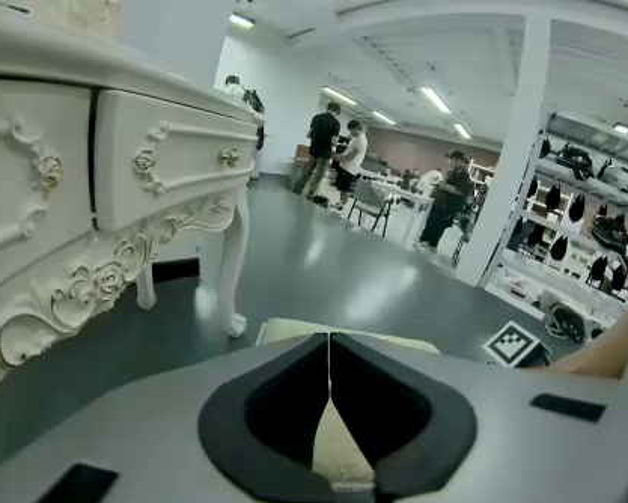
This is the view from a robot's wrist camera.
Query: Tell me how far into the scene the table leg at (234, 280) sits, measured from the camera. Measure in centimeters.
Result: 72.1 centimeters
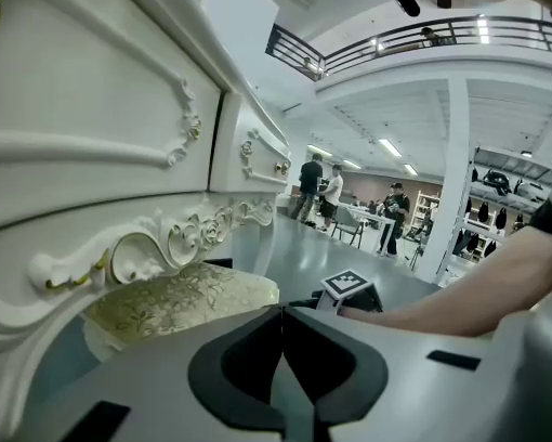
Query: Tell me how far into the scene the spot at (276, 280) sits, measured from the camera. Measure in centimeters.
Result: 112.8 centimeters
